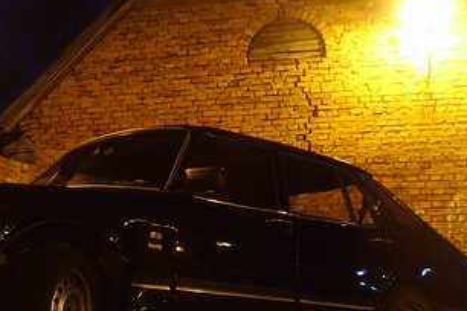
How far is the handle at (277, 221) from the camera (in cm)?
462.4
